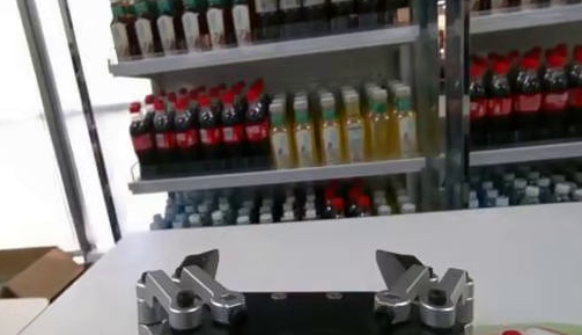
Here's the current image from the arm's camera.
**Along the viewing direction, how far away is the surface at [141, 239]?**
Approximately 23.5 in

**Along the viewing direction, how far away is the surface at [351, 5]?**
Approximately 41.5 in

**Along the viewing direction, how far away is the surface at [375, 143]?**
Approximately 43.5 in

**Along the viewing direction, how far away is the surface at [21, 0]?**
Approximately 62.9 in

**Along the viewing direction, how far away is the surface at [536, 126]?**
Approximately 42.2 in

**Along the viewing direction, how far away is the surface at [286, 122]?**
Approximately 43.9 in

